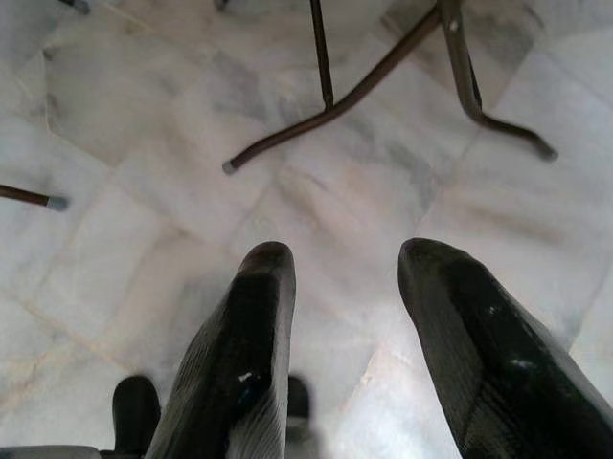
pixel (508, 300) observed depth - 6.8 centimeters
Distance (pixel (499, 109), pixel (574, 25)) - 30.6 centimeters
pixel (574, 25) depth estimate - 89.1 centimeters
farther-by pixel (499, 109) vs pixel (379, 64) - 29.3 centimeters
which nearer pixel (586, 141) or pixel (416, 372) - pixel (416, 372)
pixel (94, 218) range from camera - 72.9 centimeters
